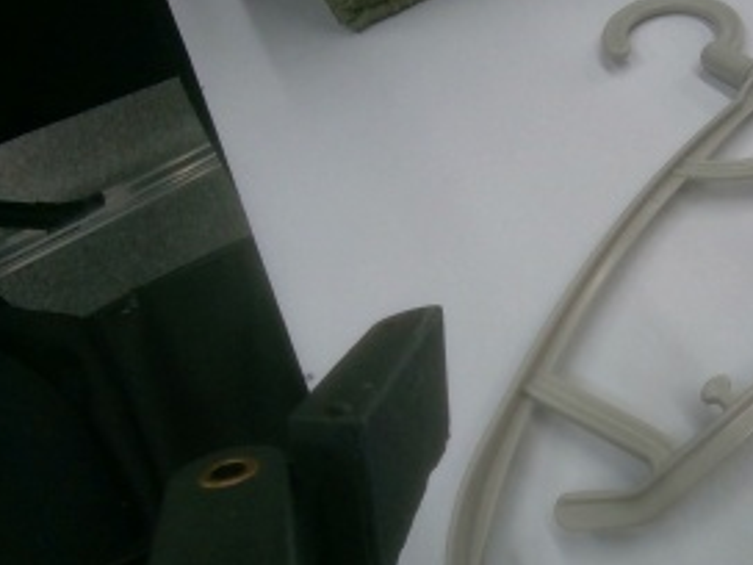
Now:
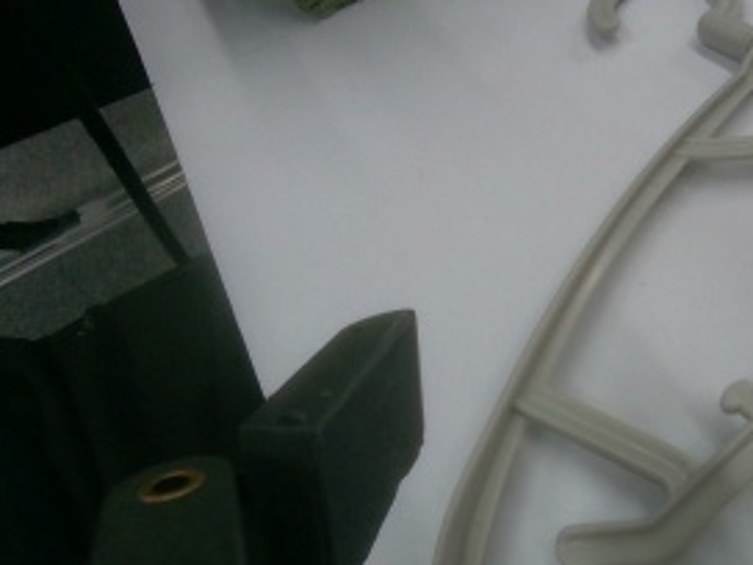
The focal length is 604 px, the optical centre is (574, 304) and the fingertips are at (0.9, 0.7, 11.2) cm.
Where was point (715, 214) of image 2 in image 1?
[710, 227]
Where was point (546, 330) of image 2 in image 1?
[553, 325]
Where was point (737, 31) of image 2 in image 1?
[736, 62]
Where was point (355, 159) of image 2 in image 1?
[386, 163]
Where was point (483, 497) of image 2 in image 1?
[493, 467]
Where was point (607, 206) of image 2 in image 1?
[612, 217]
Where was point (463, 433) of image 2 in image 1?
[478, 411]
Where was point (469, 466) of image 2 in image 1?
[483, 440]
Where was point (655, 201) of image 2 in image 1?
[655, 215]
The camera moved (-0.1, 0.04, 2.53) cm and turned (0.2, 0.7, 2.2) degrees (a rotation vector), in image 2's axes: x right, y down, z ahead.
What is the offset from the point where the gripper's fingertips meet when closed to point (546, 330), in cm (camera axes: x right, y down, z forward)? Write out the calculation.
Same point in image 1: (553, 325)
Lens distortion: small
Without the rotation = (553, 325) rotated by (-0.2, -0.7, -2.2) degrees = (546, 328)
Parallax in y = 328 - 330 = -2 px, too small to triangulate
Depth by eye ≈ 18.5 cm
Right of the camera = (x - centre x) · depth / focal length = (546 - 574) · 18.5 / 604 = -0.9 cm
Down from the camera = (y - centre y) · depth / focal length = (330 - 304) · 18.5 / 604 = 0.8 cm
Offset = (right, down, depth) - fingertips = (-0.9, 0.8, 18.5) - (0.9, 0.7, 11.2) = (-1.8, 0.1, 7.3) cm
Is that point where the fingertips would close? no
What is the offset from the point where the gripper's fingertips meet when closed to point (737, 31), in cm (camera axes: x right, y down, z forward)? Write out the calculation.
Same point in image 1: (736, 62)
Lens distortion: small
Without the rotation = (736, 62) rotated by (-0.2, -0.7, -2.2) degrees = (719, 59)
Parallax in y = 59 - 31 = 28 px
Pixels from centre = 59 - 304 = -245 px
Depth = (focal length · move down - pixels from centre · move ahead) / parallax = (604 · 0.04 - (-245) · 2.53) / 28 = (24.16 - (-619.85)) / 28 = 644.01 / 28 = 23.0 cm
Right of the camera = (x - centre x) · depth / focal length = (737 - 574) · 23.0 / 604 = 6.2 cm
Down from the camera = (y - centre y) · depth / focal length = (31 - 304) · 23.0 / 604 = -10.4 cm
Offset = (right, down, depth) - fingertips = (6.2, -10.4, 23.0) - (0.9, 0.7, 11.2) = (5.3, -11.1, 11.8) cm
Is that point where the fingertips would close? no
